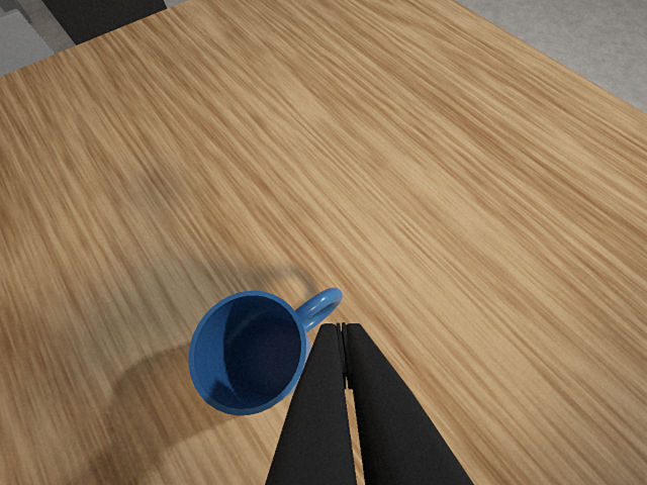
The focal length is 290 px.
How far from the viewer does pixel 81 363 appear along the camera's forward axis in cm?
24.2

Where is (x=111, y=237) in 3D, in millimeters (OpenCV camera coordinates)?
(-209, -4, 288)

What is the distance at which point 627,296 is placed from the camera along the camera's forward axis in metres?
0.264

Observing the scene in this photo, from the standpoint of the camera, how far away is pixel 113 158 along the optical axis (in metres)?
0.328

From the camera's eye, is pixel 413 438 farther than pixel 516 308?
No

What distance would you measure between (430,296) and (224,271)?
19.1 centimetres

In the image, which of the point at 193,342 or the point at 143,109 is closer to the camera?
the point at 193,342

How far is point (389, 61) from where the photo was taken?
0.393m

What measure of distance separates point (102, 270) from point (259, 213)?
0.507 ft

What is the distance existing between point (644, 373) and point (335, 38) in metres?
0.496

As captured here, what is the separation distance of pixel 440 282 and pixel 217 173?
0.255 meters

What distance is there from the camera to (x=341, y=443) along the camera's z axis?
6.7cm

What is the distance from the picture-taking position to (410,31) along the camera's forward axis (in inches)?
16.44

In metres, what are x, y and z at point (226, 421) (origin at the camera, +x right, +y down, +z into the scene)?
(-0.075, 0.138, 0.225)

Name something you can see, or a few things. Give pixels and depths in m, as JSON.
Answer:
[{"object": "mug", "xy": [254, 349], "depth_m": 0.243}]

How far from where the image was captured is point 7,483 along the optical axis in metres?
0.210

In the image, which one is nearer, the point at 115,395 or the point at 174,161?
the point at 115,395

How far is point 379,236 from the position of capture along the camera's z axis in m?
0.288
